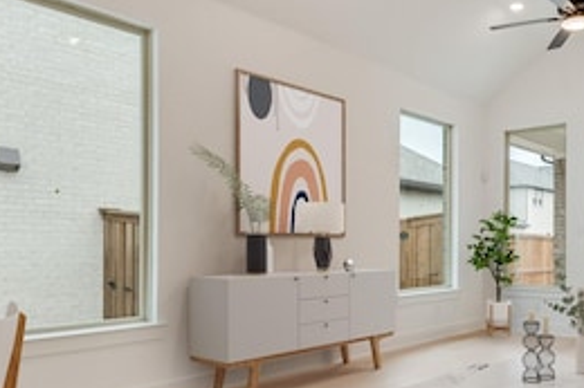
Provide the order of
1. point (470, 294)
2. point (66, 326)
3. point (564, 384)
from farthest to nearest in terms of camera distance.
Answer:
point (470, 294)
point (66, 326)
point (564, 384)

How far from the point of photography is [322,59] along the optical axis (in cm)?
525

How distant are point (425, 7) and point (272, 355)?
10.6 feet

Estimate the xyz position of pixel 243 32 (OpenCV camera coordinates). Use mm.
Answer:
(-295, -1144, 4667)

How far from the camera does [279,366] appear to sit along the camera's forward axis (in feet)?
15.5

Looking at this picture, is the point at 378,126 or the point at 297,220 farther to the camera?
the point at 378,126

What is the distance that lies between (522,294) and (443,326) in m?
1.10

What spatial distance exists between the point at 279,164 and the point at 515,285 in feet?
11.6

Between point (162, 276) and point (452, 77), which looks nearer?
point (162, 276)

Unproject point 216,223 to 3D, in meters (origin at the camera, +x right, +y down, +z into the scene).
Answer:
(-0.48, 0.22, 4.42)

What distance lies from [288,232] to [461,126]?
2.91m

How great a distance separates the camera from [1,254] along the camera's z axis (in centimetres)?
361

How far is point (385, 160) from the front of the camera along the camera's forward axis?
5.79 m

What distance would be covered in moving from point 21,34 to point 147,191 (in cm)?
109

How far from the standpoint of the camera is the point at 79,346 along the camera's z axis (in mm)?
3710

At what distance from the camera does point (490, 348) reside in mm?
5610

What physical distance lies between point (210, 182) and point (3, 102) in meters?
1.27

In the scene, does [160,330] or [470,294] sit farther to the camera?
[470,294]

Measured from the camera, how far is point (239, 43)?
15.2ft

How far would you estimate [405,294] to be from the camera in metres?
5.95

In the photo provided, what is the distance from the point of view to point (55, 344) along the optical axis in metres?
3.62

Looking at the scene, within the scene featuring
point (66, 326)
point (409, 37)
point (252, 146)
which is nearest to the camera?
point (66, 326)

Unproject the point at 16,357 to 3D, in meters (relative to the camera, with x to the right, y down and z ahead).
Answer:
(-0.63, 0.40, 1.57)
